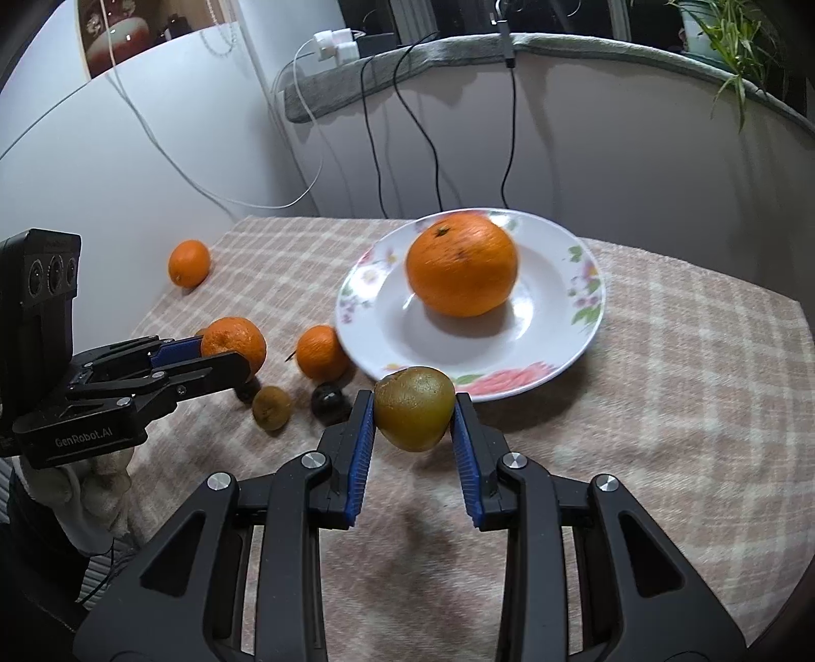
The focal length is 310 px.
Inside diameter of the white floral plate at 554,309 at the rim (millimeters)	165
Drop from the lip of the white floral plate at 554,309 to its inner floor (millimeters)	29
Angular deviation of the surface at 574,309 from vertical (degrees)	54
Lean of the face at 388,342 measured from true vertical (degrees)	49
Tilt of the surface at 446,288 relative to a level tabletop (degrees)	72
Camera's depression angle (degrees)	47
